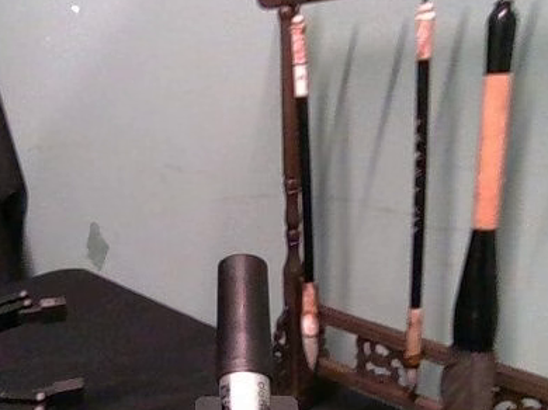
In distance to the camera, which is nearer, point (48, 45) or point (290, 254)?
point (290, 254)

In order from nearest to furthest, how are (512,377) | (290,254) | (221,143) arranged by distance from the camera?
(512,377), (290,254), (221,143)

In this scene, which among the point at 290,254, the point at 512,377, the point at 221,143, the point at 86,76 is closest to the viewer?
the point at 512,377

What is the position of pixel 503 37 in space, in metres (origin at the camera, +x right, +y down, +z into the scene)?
(0.111, -0.082, 0.286)

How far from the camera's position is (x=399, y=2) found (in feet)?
1.29

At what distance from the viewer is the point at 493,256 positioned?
0.31 metres

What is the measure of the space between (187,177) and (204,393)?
23.6 centimetres

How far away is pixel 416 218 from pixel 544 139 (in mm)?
90

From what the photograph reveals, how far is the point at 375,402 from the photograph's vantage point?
18.86 inches

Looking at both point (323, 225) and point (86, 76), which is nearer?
point (323, 225)

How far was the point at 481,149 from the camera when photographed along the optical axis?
302 millimetres

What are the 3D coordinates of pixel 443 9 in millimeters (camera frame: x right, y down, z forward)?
(108, -125, 373)

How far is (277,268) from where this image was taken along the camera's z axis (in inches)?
21.53

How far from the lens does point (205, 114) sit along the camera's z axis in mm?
567

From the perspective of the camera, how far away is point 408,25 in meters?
0.39

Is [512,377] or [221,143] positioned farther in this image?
[221,143]

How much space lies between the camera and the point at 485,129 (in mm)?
299

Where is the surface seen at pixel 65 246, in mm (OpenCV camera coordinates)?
(-347, 69, 890)

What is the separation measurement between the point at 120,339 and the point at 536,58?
1.597 feet

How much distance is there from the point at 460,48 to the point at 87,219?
0.60 meters

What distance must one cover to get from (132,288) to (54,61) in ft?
1.11

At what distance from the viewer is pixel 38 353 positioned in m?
0.59

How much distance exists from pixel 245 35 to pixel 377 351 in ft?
0.97
